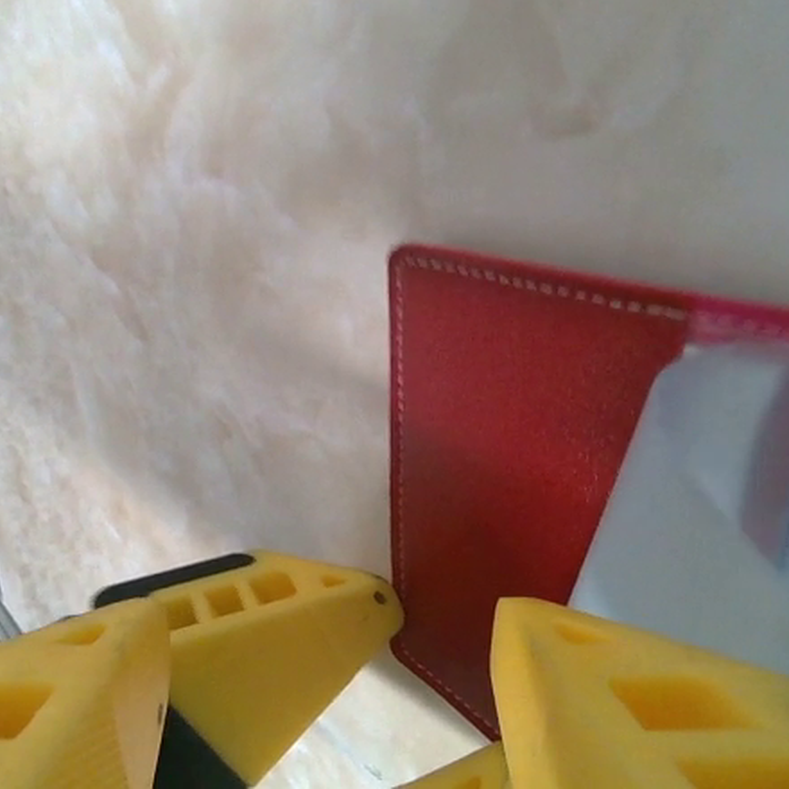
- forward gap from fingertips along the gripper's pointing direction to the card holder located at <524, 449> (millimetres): 43
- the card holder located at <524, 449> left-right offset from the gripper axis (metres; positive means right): 0.04
